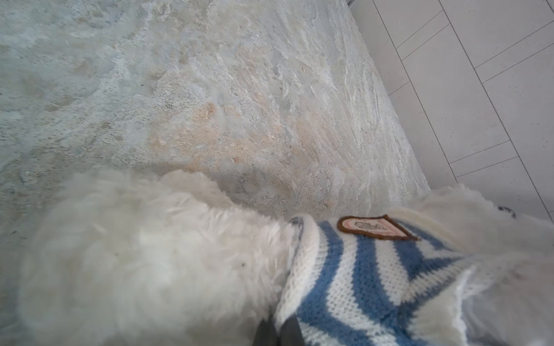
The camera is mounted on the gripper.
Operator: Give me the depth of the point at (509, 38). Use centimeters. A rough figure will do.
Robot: It's roughly 51 centimeters from the lens.
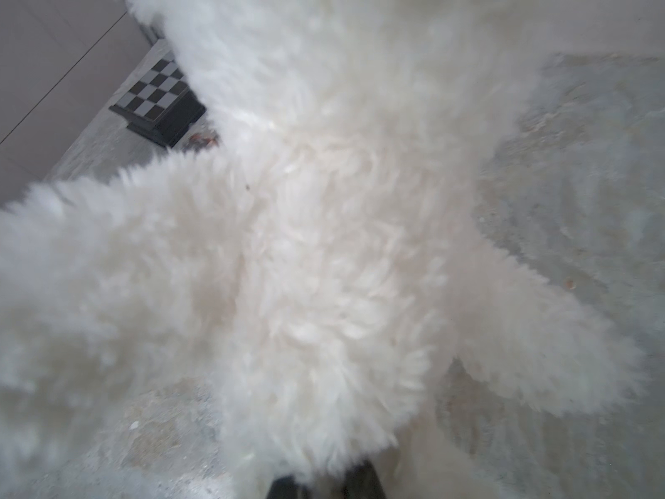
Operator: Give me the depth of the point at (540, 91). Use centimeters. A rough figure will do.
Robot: It's roughly 38 centimeters from the lens.
